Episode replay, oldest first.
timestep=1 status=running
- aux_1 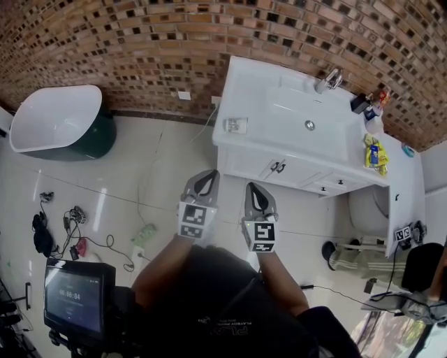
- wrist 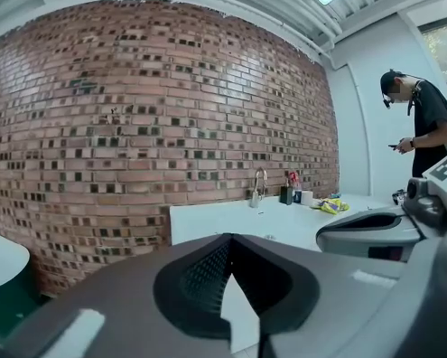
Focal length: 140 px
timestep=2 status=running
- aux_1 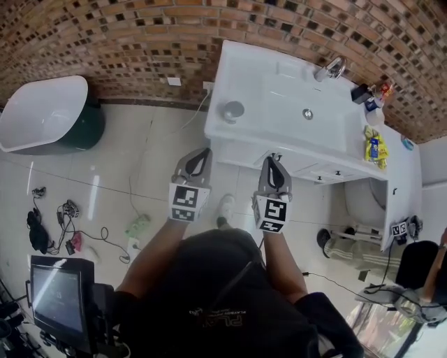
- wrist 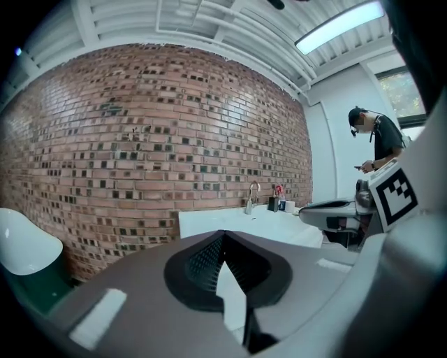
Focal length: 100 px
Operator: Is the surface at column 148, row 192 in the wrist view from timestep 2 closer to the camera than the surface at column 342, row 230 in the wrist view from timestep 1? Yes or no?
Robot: no
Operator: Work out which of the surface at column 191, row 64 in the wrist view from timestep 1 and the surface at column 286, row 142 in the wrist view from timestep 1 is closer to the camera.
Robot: the surface at column 191, row 64 in the wrist view from timestep 1
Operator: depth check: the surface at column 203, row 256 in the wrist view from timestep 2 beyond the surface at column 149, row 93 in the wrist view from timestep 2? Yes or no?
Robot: no
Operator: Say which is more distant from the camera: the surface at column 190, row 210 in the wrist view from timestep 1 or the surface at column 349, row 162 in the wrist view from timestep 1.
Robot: the surface at column 349, row 162 in the wrist view from timestep 1
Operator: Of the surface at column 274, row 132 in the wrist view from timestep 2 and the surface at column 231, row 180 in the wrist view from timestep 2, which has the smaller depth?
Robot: the surface at column 231, row 180 in the wrist view from timestep 2
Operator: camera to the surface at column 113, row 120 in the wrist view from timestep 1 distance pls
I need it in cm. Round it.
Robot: 58 cm
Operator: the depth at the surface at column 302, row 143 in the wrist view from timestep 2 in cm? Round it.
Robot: 130 cm
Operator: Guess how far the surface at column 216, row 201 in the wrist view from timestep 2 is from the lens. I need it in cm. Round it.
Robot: 75 cm
